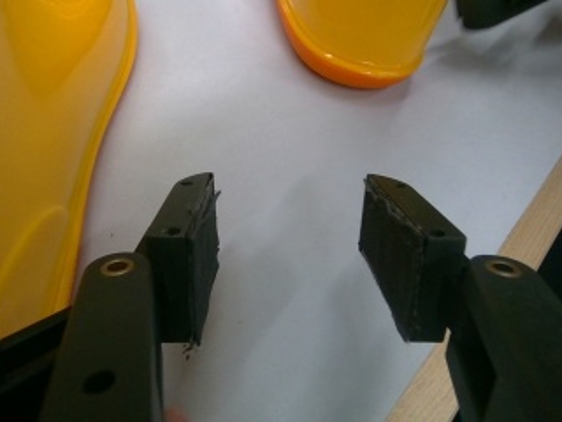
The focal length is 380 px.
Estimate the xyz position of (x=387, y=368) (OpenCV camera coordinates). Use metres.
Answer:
(0.033, 0.049, 0.121)

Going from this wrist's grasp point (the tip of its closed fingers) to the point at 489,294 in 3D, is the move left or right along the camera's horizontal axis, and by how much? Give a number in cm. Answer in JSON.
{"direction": "right", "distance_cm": 3.5}

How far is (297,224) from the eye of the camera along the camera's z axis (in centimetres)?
14.0

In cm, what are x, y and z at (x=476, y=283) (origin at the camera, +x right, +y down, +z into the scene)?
(3.5, 1.3, 6.9)

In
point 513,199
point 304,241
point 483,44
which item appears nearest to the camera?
point 304,241

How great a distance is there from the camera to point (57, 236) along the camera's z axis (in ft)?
0.390

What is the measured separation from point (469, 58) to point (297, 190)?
5.47 inches

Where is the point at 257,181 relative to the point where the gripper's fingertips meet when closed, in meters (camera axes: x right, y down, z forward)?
(-0.009, -0.006, 0.038)

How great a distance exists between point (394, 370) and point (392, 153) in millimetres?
88

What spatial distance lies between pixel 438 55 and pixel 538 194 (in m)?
0.090

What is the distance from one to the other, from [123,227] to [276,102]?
0.085m

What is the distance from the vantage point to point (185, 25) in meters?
0.182

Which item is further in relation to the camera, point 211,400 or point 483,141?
point 483,141

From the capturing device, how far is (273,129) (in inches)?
6.31

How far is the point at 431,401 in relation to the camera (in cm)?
12.0

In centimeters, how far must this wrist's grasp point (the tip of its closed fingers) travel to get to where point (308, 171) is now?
4.7

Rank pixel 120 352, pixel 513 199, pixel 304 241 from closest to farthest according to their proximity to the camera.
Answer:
pixel 120 352, pixel 304 241, pixel 513 199

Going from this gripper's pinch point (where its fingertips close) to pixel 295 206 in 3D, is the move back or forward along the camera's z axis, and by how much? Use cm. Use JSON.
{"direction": "forward", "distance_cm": 3.5}

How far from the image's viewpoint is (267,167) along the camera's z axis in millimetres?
150

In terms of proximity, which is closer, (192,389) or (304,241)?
(192,389)

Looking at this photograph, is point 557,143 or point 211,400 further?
point 557,143

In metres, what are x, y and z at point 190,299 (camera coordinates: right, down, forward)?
(-0.019, 0.019, 0.079)

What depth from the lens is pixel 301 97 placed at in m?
0.173

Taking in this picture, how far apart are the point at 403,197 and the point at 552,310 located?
0.040m

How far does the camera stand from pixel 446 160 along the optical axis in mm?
170

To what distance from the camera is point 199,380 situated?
0.108m

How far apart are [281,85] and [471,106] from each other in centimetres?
9.6
